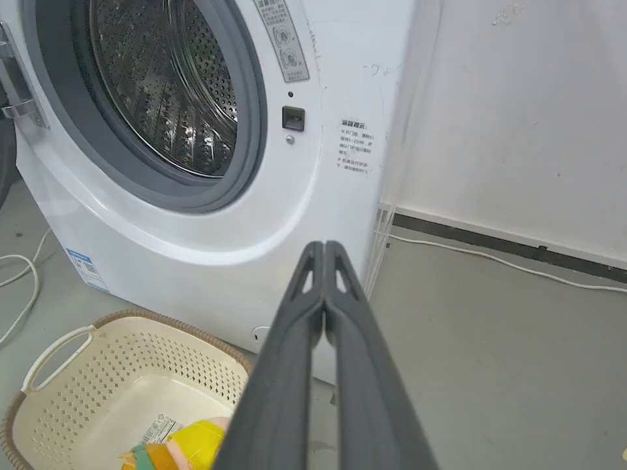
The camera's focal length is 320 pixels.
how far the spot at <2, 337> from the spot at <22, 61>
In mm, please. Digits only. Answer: 564
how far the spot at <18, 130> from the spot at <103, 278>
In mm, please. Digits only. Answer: 314
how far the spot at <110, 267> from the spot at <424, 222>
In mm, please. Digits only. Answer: 762
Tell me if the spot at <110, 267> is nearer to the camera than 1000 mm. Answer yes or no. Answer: yes
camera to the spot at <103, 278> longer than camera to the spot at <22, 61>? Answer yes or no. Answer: yes
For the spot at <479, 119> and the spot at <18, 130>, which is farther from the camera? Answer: spot at <479, 119>
